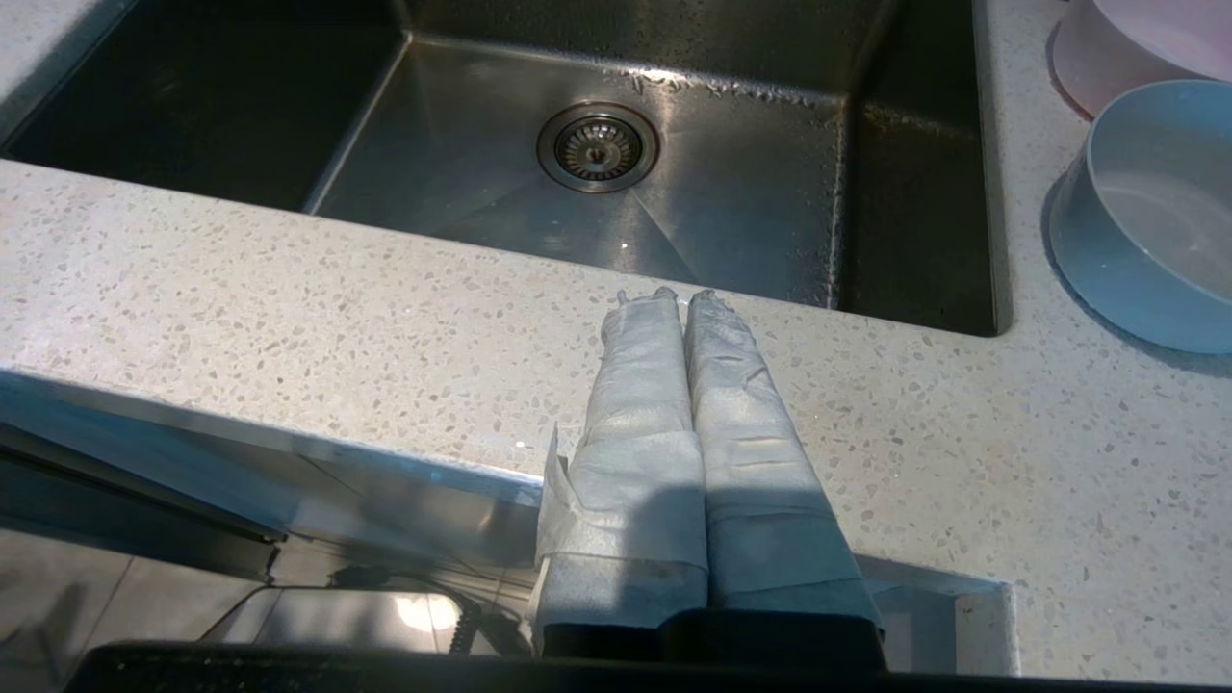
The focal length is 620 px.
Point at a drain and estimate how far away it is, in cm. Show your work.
Location: (597, 147)
Opposite edges: (537, 147), (656, 147)
Size in the image = 656 - 537 = 119 px
True size ~ 11.5 cm
Depth = focal length * true size / size in the image = 620 * 11.5 / 119 = 59.9 cm
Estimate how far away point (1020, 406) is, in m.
0.24
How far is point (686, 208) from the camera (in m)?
0.57
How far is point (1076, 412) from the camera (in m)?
0.24
